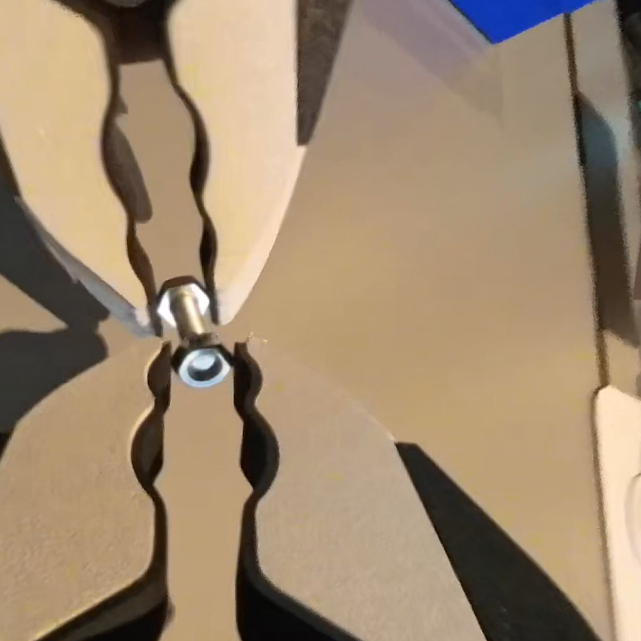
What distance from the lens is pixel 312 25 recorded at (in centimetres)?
12.5

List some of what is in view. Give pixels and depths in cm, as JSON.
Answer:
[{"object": "nut", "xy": [201, 368], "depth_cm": 13.8}]

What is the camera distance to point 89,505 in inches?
2.81

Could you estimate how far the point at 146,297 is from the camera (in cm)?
14.4

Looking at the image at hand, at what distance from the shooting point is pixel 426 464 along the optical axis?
0.299 ft

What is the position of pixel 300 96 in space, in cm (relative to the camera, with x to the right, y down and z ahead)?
(-0.7, -4.8, 13.2)

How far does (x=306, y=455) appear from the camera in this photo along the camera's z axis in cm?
8.8

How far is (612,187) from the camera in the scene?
0.694m

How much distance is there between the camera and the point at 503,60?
530 millimetres

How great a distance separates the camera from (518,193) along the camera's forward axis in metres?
0.497
